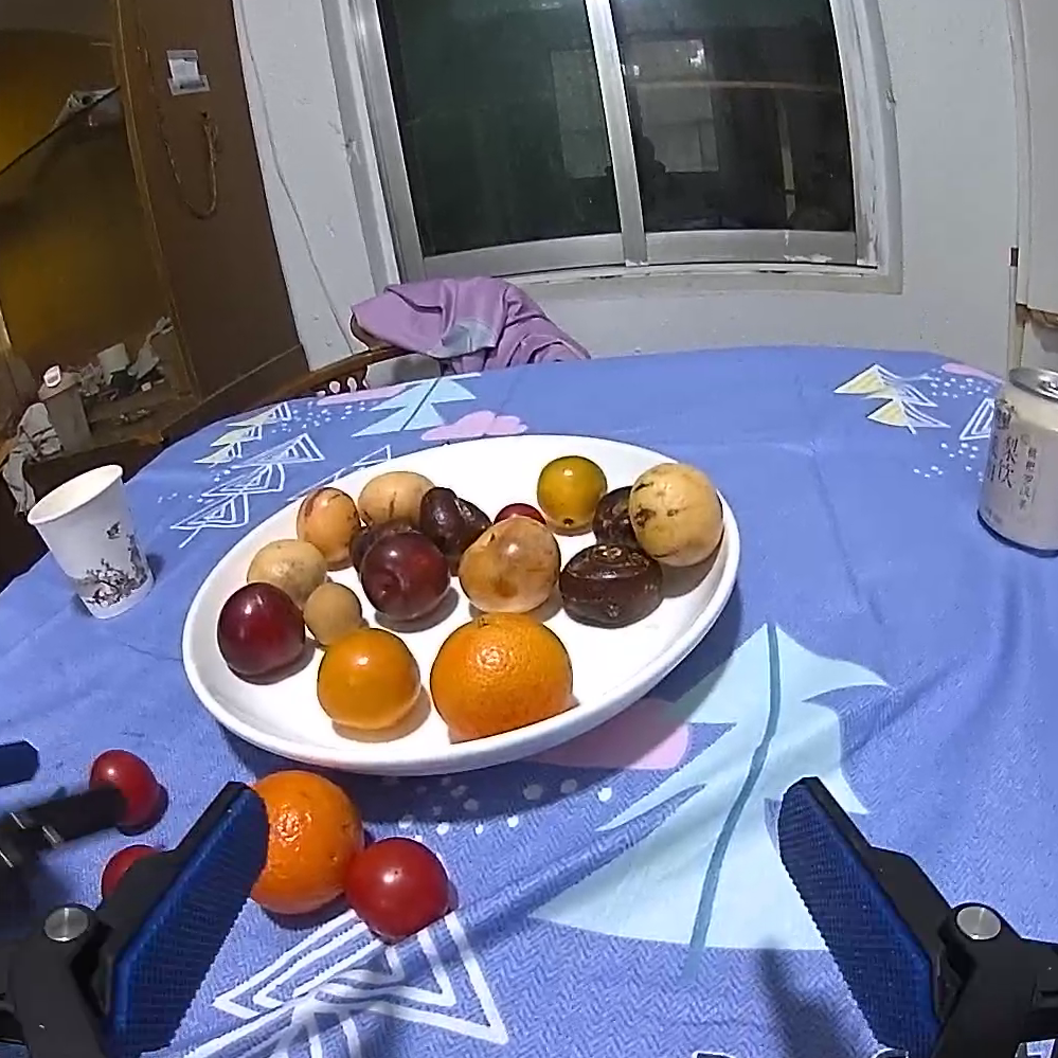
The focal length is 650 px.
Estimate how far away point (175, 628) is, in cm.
33.9
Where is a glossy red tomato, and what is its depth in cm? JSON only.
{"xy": [395, 883], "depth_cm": 16.9}
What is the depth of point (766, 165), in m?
1.12
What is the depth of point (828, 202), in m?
1.14
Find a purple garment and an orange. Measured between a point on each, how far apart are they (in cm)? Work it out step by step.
Purple garment: pixel (471, 324), depth ≈ 107.2 cm
Orange: pixel (501, 674), depth ≈ 20.3 cm
Difference across the image ≈ 52.3 cm
Depth difference = 107.2 − 20.3 = 86.9 cm
Distance = √(difference across the image² + depth difference²) = √(52.3² + 86.9²) = 101.4 cm
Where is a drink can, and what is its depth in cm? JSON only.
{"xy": [1042, 448], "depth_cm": 24.6}
